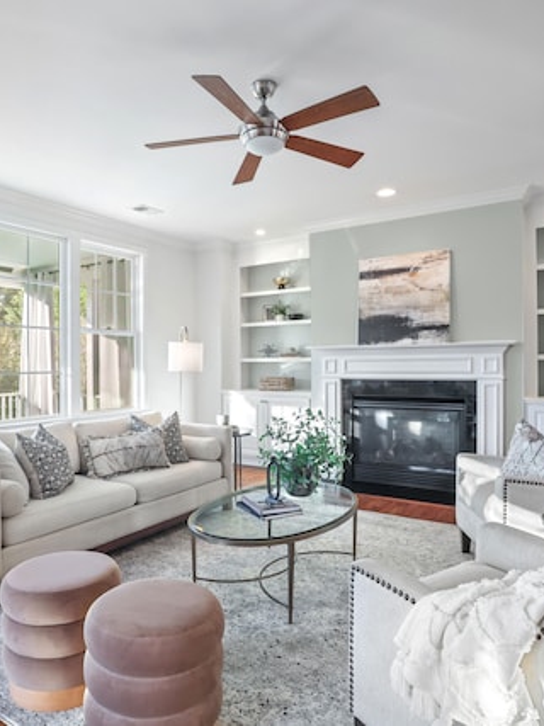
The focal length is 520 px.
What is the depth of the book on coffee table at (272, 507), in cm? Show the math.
Opposite edges: (236, 503), (301, 511)
Actual size ≈ 34.6 cm
Size in the image = √((301 - 236)² + (511 - 503)²) = 65 px
Depth = focal length · actual size / size in the image = 520 · 34.6 / 65 = 276.8 cm
